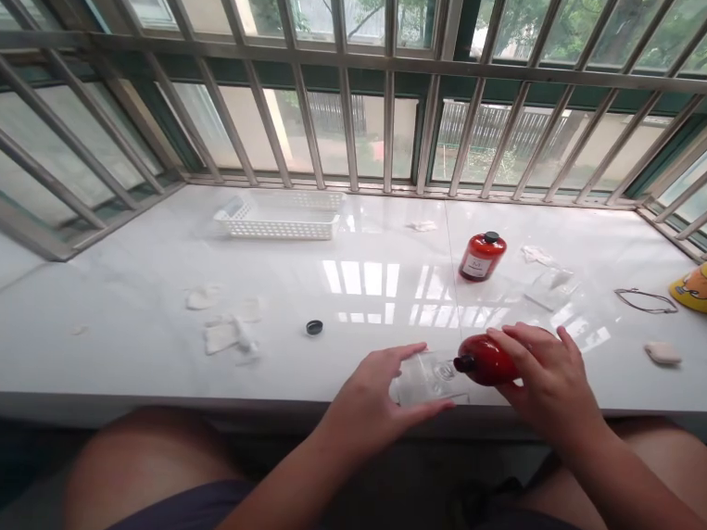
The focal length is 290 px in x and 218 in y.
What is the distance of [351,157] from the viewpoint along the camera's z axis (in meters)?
0.75

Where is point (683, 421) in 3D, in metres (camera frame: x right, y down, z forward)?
(0.615, 0.393, 0.467)

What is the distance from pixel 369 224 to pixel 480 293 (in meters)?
0.52

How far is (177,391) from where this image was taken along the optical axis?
50.5cm

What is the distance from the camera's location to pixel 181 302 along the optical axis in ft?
1.98

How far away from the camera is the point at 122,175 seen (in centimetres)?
173.5

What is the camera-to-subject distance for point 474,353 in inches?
13.22

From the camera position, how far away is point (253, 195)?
792 mm

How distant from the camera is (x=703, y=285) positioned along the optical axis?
1.396 feet

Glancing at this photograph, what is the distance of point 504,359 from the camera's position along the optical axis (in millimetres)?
318

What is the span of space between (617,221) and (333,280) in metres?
1.12

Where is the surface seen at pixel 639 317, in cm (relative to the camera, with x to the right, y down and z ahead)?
(101.7, 26.1, 87.2)

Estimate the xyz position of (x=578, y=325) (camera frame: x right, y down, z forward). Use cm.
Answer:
(94.9, 34.6, 109.1)

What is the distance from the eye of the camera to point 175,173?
924mm
